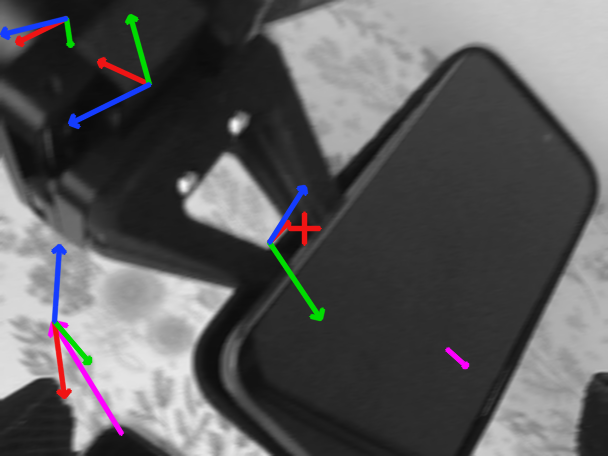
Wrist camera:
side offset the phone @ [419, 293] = right: 0.9 inches
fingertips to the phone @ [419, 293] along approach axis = 2.9 inches
